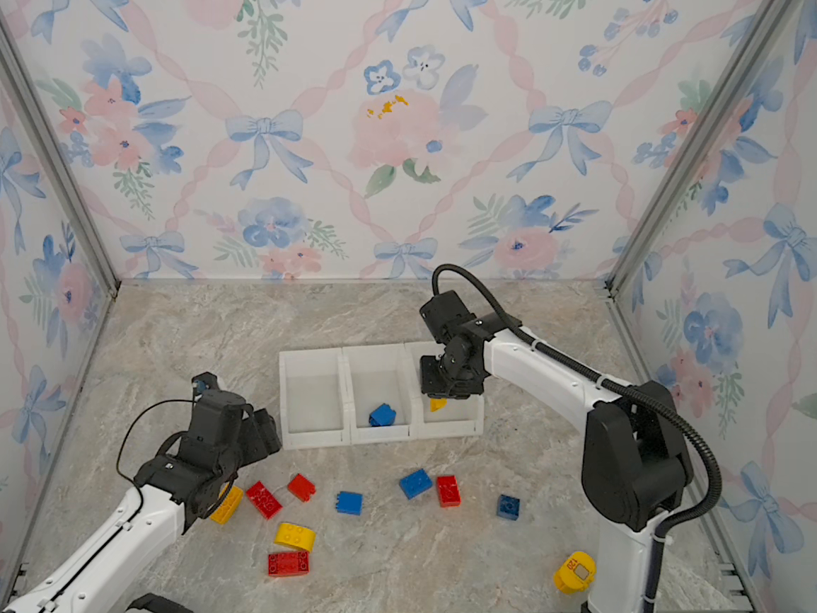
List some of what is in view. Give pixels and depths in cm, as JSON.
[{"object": "dark blue lego brick", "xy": [508, 507], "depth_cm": 88.2}, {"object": "long red lego brick", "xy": [265, 501], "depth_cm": 88.9}, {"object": "yellow printed lego piece", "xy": [575, 575], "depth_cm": 80.1}, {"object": "blue lego brick", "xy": [346, 502], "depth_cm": 90.7}, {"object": "small red lego brick", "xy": [298, 485], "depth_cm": 91.7}, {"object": "red lego brick", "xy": [278, 563], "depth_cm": 82.9}]
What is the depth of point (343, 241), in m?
1.181
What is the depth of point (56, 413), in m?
1.049
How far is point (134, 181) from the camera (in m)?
1.064
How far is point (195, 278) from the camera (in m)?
1.262
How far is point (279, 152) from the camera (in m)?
1.023
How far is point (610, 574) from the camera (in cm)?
61.6
